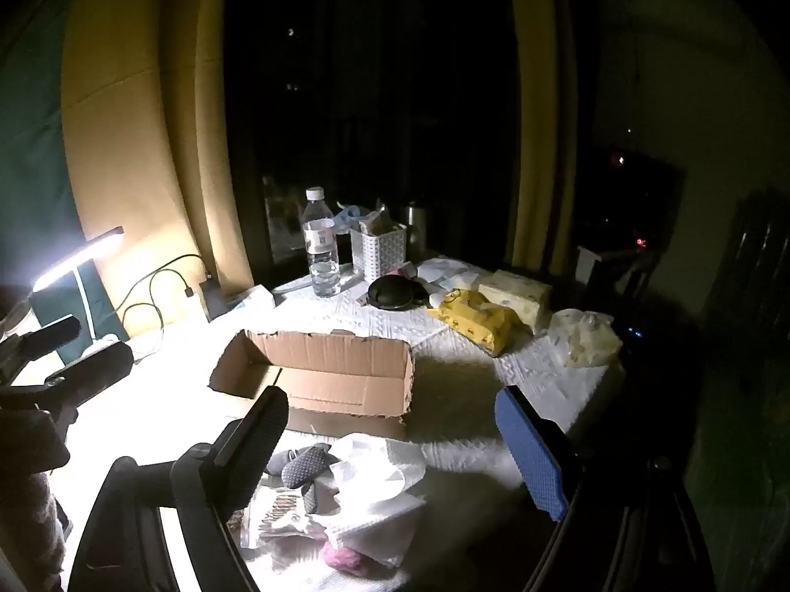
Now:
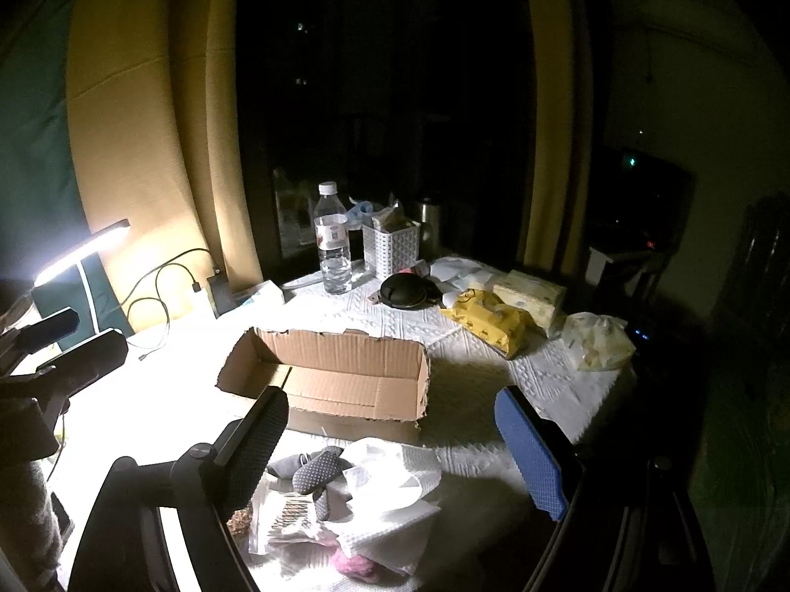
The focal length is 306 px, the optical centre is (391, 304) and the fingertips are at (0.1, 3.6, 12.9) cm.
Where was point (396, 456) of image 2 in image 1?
[380, 450]
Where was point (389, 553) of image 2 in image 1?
[375, 545]
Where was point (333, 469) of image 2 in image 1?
[320, 463]
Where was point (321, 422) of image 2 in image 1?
[310, 419]
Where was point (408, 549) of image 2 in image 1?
[394, 541]
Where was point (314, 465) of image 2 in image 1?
[302, 460]
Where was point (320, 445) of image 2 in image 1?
[309, 442]
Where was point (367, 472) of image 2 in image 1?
[353, 466]
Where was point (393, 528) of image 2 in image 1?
[378, 520]
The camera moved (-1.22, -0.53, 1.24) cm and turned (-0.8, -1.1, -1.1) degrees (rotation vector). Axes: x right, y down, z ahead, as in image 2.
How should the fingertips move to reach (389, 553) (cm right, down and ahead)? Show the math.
Match in image 1: (375, 545)
Lens distortion: too large to triangulate
Estimated depth: about 20.1 cm
Right of the camera: about -0.2 cm
Down from the camera: about 21.8 cm
From the fingertips = (right, down, depth) - fingertips = (-0.2, 21.8, 20.1) - (0.1, 3.6, 12.9) = (-0.3, 18.2, 7.2) cm
Is that point where the fingertips would close? no
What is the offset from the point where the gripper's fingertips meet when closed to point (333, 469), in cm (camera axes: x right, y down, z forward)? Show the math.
Match in image 1: (320, 463)
Lens distortion: significant, but it mostly cancels in the depth
With the camera's turn undone = (320, 463) rotated by (0.8, 1.1, 1.1) degrees = (324, 456)
Shift in y = 456 - 469 = -13 px
Pixels from centre = 456 - 304 = 152 px
Depth = (focal length * move down - pixels from centre * move ahead) / shift = (306 * (-0.53) - 152 * 1.24) / (-13) = (-162.18 - 188.48) / (-13) = -350.66 / (-13) = 27.0 cm
Right of the camera: about -5.8 cm
Down from the camera: about 16.5 cm
From the fingertips = (right, down, depth) - fingertips = (-5.8, 16.5, 27.0) - (0.1, 3.6, 12.9) = (-5.9, 12.9, 14.1) cm
Is that point where the fingertips would close? no
